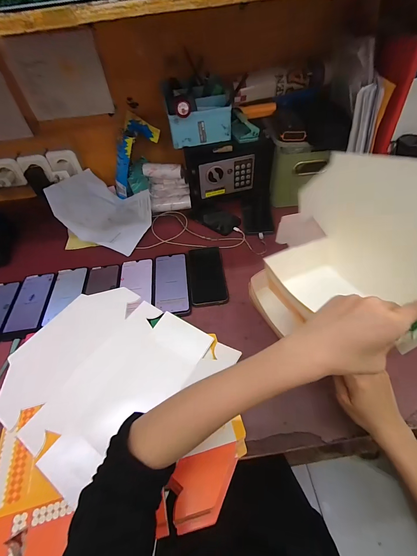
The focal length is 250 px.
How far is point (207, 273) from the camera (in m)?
0.569
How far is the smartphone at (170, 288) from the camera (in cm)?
56.6
